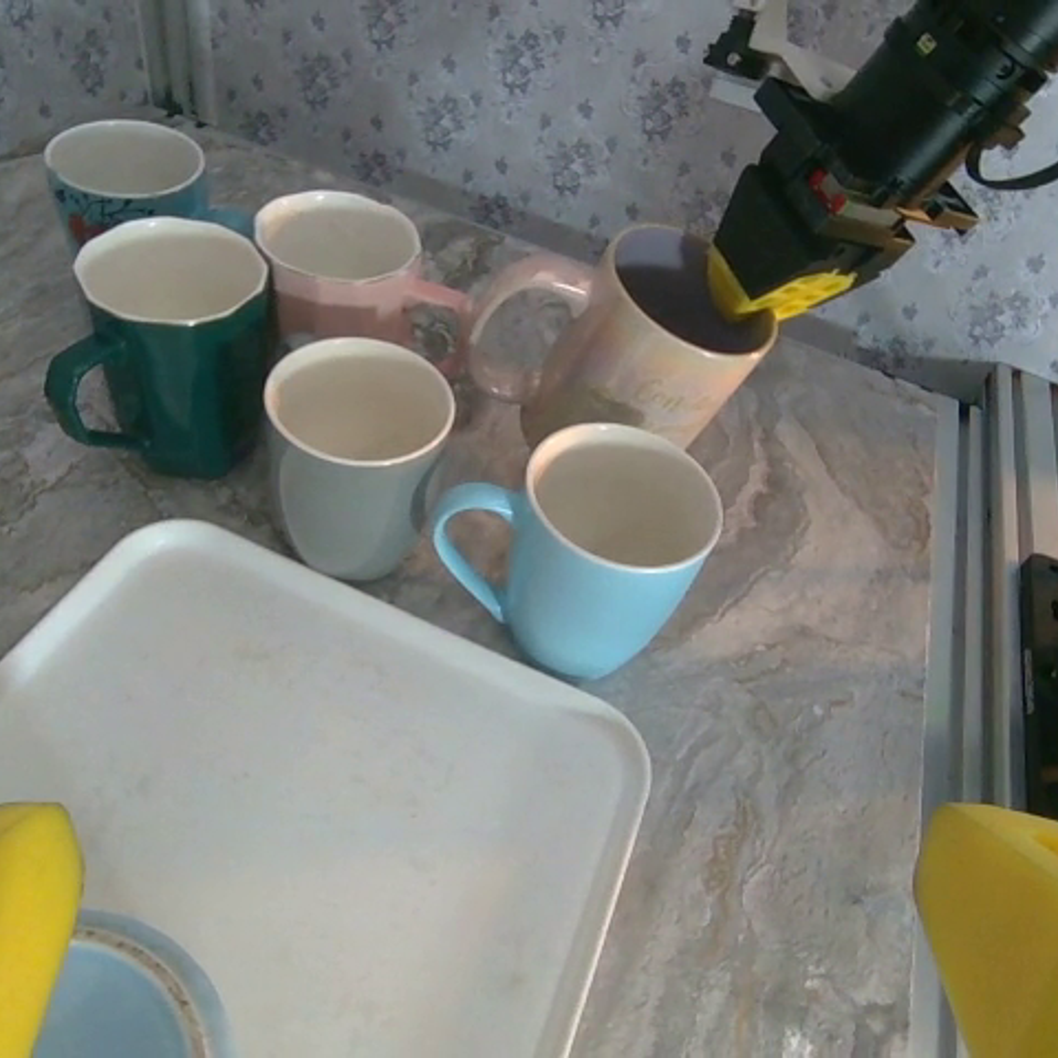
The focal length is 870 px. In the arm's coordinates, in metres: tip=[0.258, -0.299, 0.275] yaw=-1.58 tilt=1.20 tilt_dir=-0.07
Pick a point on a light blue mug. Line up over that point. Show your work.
Light blue mug: pixel (135, 995)
Going straight down, the gripper lands: below the picture
Gap right in the picture ≈ -0.074 m
Gap up in the picture ≈ 0.026 m
Picture right, in the arm's axes = (cos(yaw), sin(yaw)) = (cos(-1.58), sin(-1.58)) = (-0.009, -1.000)
Picture up, in the arm's axes = (-sin(yaw), cos(yaw)) = (1.000, -0.009)
Move = gap right · picture right + gap up · picture up = -0.074 · (-0.009, -1.000) + 0.026 · (1.000, -0.009) = (0.027, 0.074) m
Target = tip + move = (0.258, -0.299) + (0.027, 0.074) = (0.285, -0.225) m
Length of the move = √(0.027² + 0.074²) = 0.079 m
Lined up already (within 0.02 m)? 0.079 ≥ 0.02, so no
